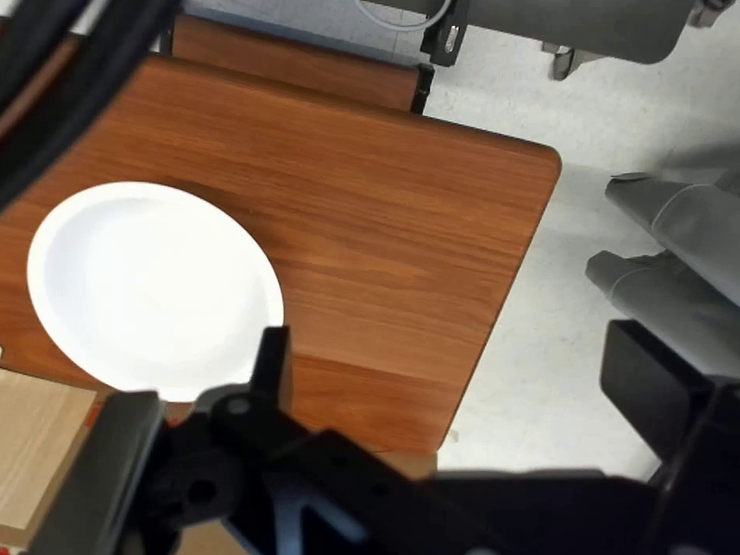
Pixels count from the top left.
The distance from the camera to the surface at (304, 282) is 20.9 inches.
The distance separating the surface at (208, 444) and the bowl located at (153, 284) is roughly 17.3 inches.
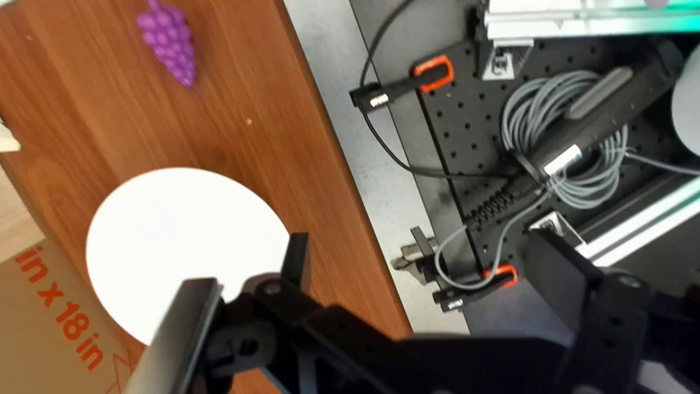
The distance from the camera to the surface at (386, 34) is 17.1 inches.
The distance separating the bowl located at (180, 246) and the surface at (386, 34) is roughly 12.7 inches.
